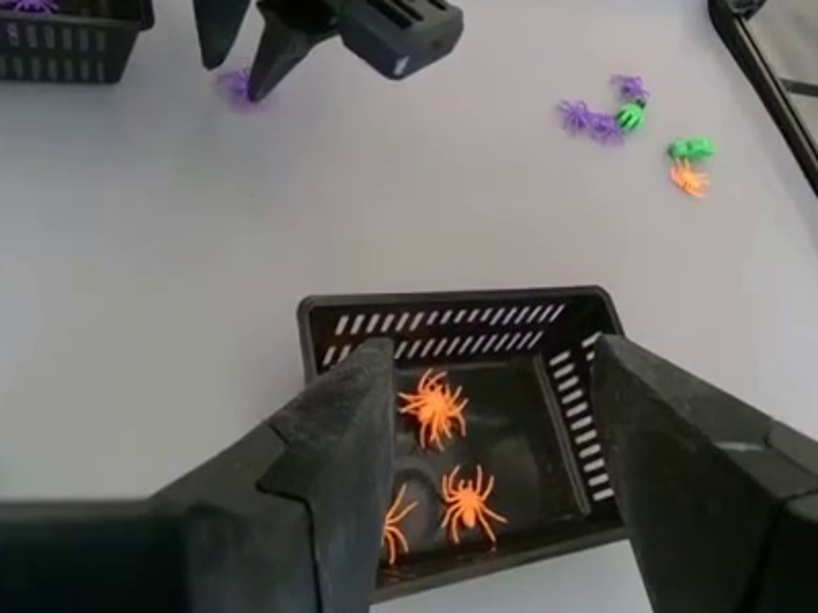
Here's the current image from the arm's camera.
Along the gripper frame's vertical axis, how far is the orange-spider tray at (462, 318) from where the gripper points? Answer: Move 7 cm down.
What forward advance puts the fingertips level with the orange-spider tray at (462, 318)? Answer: 17 cm in the pointing direction.
